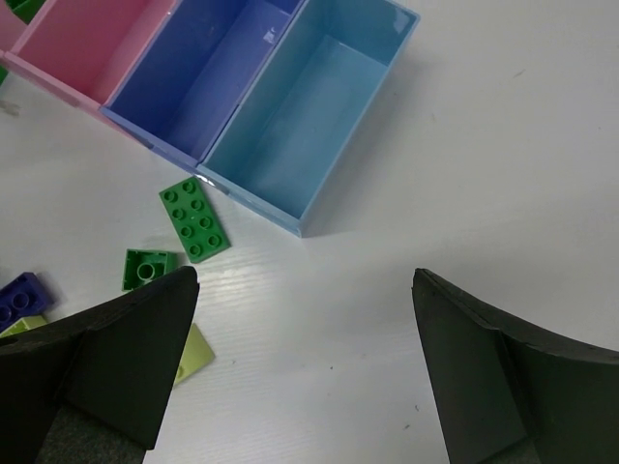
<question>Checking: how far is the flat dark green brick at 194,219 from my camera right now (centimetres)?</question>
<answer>29.9</answer>
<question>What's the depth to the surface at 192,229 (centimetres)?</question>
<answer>29.7</answer>
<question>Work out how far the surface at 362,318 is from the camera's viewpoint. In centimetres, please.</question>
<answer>29.8</answer>
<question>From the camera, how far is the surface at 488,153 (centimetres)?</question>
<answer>31.7</answer>
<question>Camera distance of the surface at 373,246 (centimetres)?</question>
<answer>30.6</answer>
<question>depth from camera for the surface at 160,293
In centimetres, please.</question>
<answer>11.6</answer>
